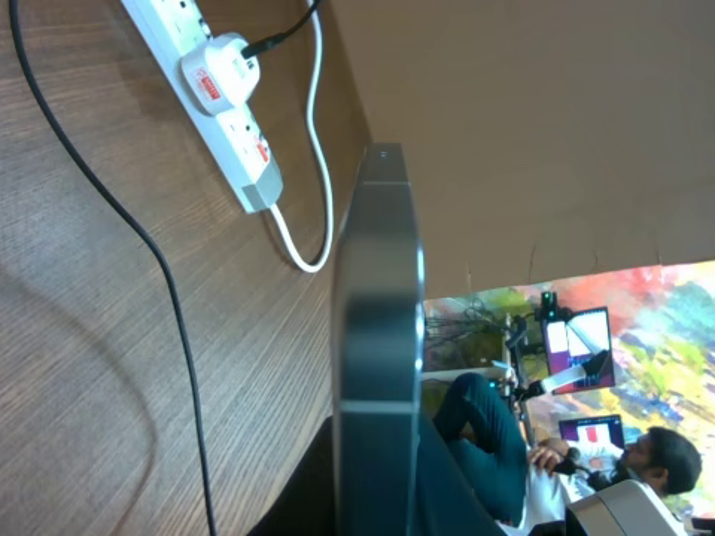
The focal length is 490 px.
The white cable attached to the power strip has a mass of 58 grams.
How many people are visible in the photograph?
One person.

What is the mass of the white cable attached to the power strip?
The white cable has a mass of 58 grams.

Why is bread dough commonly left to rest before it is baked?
Resting allows the yeast to produce gas, which makes the dough rise.

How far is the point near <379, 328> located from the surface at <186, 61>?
Around 37.1 cm.

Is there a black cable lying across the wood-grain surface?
Yes, a black cable lies across the surface.

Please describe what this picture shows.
A dark, glossy gripper part extends over a wood-grain surface holding a white power strip and cables, while a seated person and screens appear sideways in the background beside a colourful painted wall.

